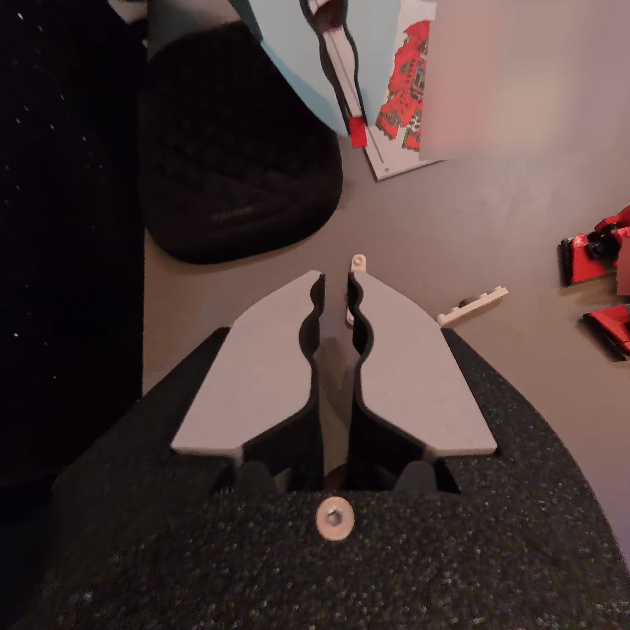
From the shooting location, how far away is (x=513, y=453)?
61 millimetres

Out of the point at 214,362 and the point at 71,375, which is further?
the point at 71,375

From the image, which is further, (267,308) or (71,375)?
(71,375)

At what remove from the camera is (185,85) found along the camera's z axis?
0.704ft

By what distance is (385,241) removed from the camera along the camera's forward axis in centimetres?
17.8

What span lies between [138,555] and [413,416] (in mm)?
51

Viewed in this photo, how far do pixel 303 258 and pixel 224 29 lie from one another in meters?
0.183

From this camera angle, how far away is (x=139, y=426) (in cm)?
7.3

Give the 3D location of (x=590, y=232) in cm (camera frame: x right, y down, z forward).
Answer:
(14.1, -4.2, 15.1)

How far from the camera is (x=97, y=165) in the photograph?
0.637 ft

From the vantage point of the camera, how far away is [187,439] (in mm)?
69

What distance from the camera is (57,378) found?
189 mm

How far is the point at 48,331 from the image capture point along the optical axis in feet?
0.584

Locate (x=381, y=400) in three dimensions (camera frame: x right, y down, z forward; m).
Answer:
(0.015, 0.019, 0.073)

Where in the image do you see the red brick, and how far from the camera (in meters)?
(357,135), 0.161 meters

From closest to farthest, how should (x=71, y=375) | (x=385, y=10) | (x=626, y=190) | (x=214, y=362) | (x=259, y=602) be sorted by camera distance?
(x=259, y=602)
(x=214, y=362)
(x=385, y=10)
(x=626, y=190)
(x=71, y=375)

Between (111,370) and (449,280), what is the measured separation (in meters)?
0.205
